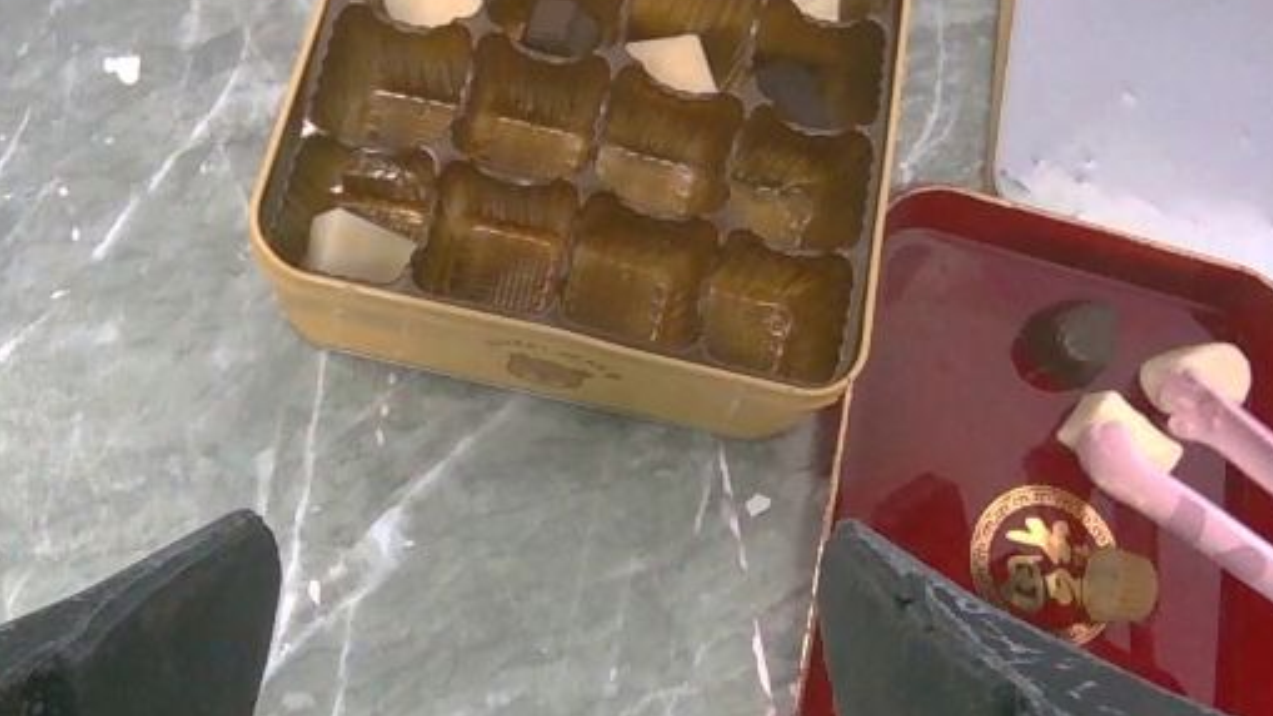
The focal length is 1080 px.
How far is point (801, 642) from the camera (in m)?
0.350
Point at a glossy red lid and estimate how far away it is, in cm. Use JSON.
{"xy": [944, 376], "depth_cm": 38.0}
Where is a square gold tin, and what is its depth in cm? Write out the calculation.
Location: (531, 349)
Endpoints: (302, 46), (887, 172)
Span in the image = sqrt((887 - 302)^2 + (172 - 46)^2) = 598 px
Physical span ≈ 17.9 cm
Depth = focal length * physical span / span in the image = 1080 * 17.9 / 598 = 32.3 cm
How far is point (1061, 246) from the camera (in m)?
0.389
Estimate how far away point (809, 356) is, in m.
0.346
